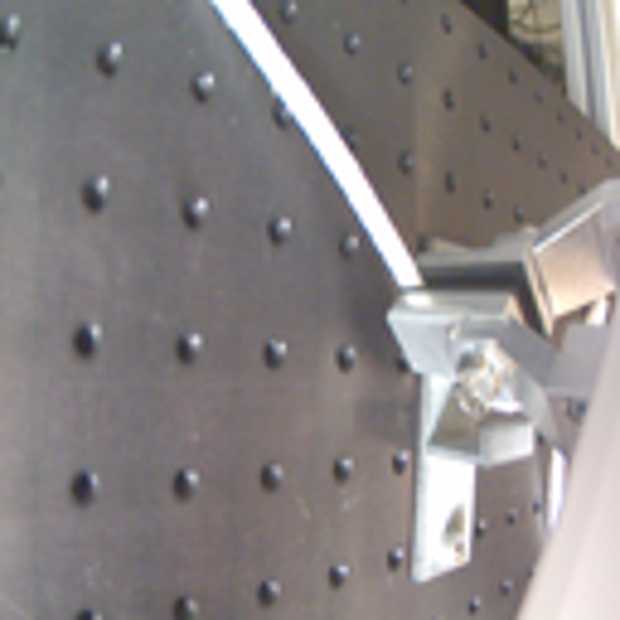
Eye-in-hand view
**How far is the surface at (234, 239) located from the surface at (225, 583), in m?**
0.066 m

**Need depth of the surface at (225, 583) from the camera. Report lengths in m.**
0.123 m

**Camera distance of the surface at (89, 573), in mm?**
102 mm

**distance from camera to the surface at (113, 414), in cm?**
10.8 cm

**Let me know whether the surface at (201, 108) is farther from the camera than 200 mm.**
no

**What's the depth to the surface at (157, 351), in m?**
0.114 m

